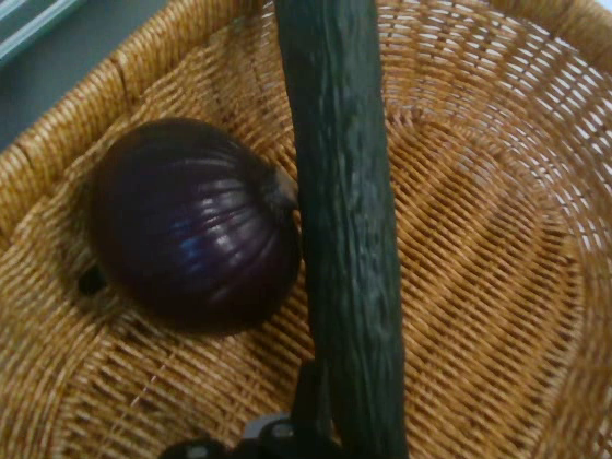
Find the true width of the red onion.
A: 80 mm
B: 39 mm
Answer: A
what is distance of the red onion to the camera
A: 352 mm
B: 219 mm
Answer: B
